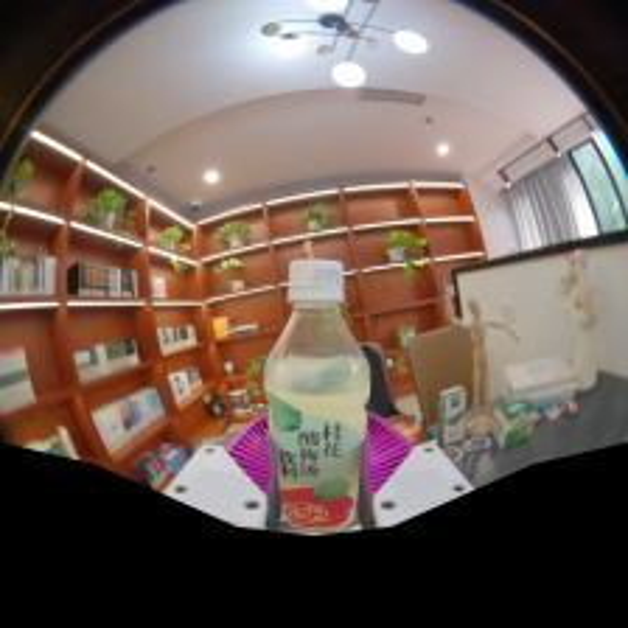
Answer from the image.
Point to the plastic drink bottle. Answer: 318,393
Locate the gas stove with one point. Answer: This photo doesn't show any gas stove.
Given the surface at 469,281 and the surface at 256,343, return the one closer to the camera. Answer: the surface at 469,281
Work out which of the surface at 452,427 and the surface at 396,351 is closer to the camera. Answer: the surface at 452,427
